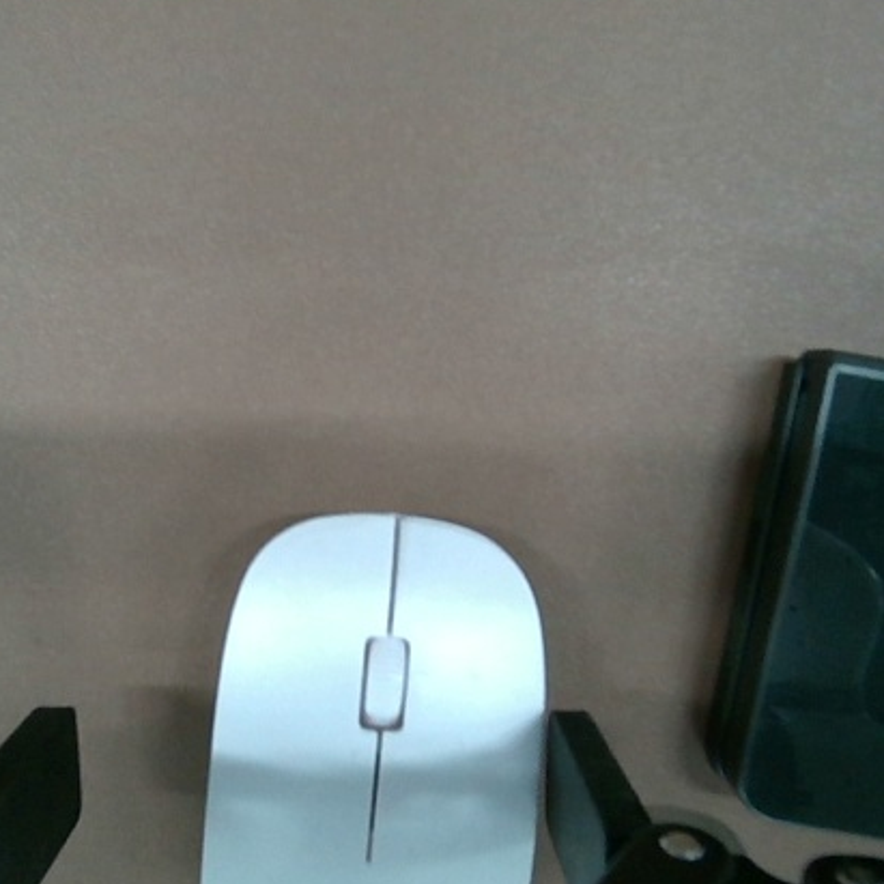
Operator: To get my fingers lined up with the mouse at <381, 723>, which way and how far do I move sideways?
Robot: 1.3 centimetres to the right
